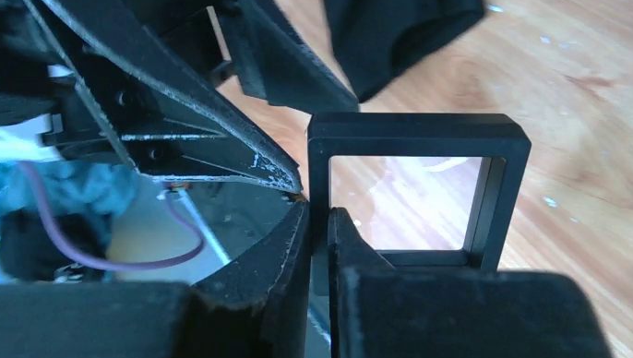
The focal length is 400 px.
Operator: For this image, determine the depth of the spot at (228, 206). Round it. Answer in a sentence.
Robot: The camera is separated from the spot at (228, 206) by 45 centimeters.
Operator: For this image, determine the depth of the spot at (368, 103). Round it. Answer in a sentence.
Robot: The camera is separated from the spot at (368, 103) by 31 centimeters.
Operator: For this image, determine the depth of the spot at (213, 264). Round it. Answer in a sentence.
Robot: The camera is separated from the spot at (213, 264) by 48 centimeters.
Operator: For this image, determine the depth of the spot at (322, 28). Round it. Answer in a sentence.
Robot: The camera is separated from the spot at (322, 28) by 34 centimeters.
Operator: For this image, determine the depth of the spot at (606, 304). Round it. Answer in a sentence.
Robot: The camera is separated from the spot at (606, 304) by 22 centimeters.
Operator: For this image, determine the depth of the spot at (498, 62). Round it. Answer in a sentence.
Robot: The camera is separated from the spot at (498, 62) by 24 centimeters.
